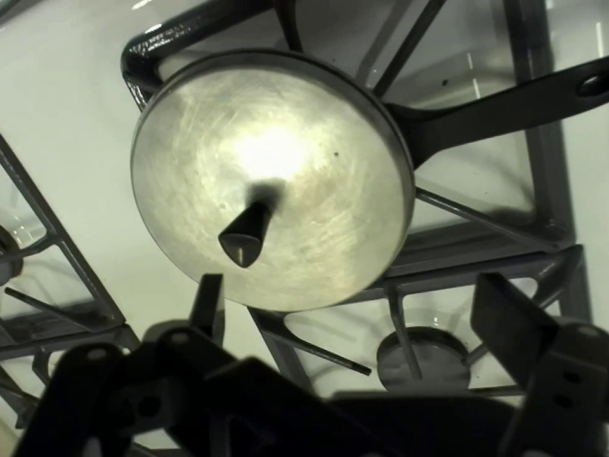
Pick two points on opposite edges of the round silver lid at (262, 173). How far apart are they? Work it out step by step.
Actual span ~ 15.1 cm
Endpoints: (146, 108), (397, 250)
Span in pixels = sqrt((397 - 146)**2 + (250 - 108)**2) = 288 px
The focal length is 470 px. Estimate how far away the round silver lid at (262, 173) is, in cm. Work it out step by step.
Depth = focal length * actual span / span in pixels = 470 * 15.1 / 288 = 24.6 cm
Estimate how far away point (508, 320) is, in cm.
13.7
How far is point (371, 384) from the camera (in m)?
0.446
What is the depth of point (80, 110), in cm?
37.0
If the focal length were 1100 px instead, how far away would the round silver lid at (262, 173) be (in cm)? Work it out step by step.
Depth = focal length * actual span / span in pixels = 1100 * 15.1 / 288 = 57.7 cm
